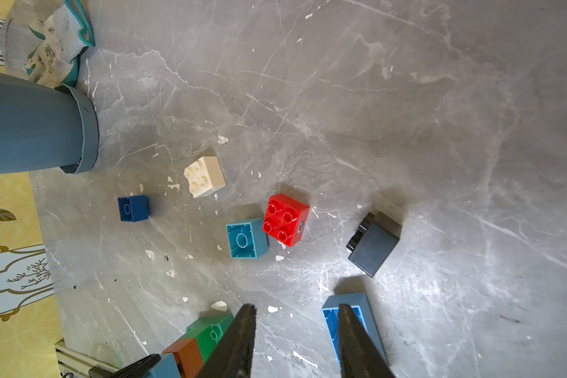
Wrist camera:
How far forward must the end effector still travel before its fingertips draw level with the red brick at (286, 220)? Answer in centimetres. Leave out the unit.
9.5
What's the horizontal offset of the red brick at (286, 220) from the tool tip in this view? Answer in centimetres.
0.5 to the left
